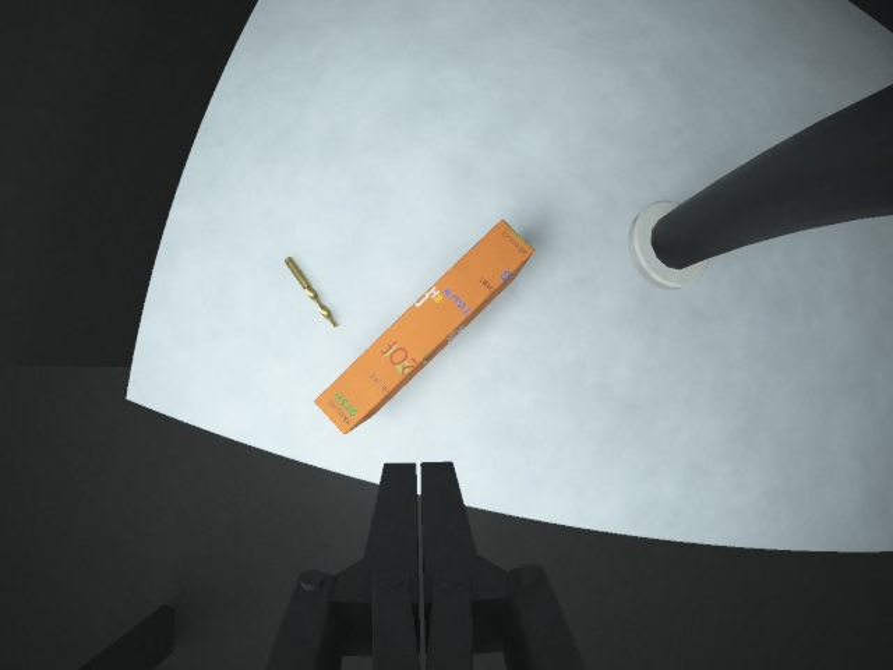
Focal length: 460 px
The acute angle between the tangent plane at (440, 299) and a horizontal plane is 0°.
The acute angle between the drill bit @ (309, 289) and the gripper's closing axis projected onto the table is 54°.
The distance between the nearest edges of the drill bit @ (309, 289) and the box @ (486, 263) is 0.05 meters.
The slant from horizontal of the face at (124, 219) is 90°.
